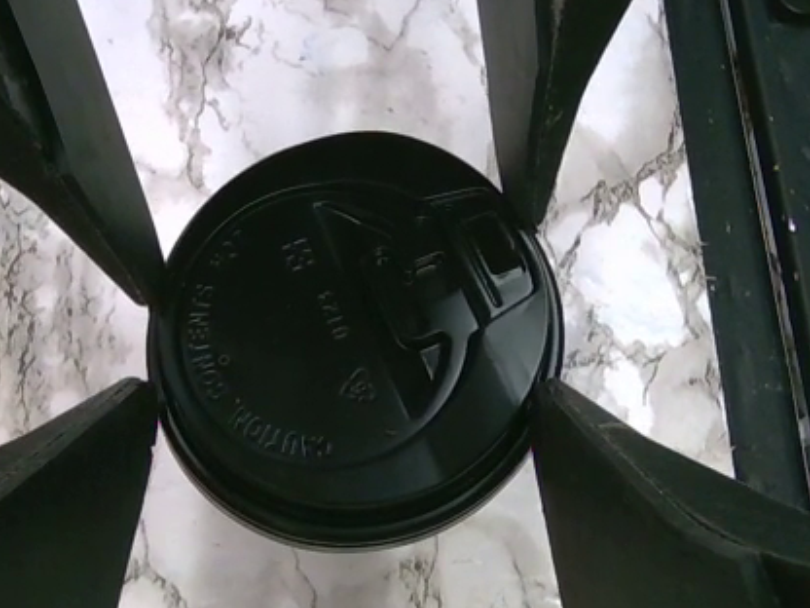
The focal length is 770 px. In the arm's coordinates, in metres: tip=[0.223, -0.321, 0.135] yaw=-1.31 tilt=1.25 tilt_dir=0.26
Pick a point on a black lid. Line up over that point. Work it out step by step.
Black lid: pixel (357, 334)
Spot straight below the gripper: (340, 401)
Error right in the image: about 0.003 m
Error up in the image: about 0.013 m
Image right, in the arm's axes = (cos(yaw), sin(yaw)) = (cos(-1.31), sin(-1.31)) = (0.258, -0.966)
Image up, in the arm's axes = (-sin(yaw), cos(yaw)) = (0.966, 0.258)
Move = error right * image right + error up * image up = 0.003 * (0.258, -0.966) + 0.013 * (0.966, 0.258) = (0.013, 0.000) m
Target = tip + move = (0.223, -0.321) + (0.013, 0.000) = (0.236, -0.321) m
Length of the move = sqrt(0.013^2 + 0.000^2) = 0.013 m
Lined up already (within 0.02 m)? 0.013 < 0.02, so yes
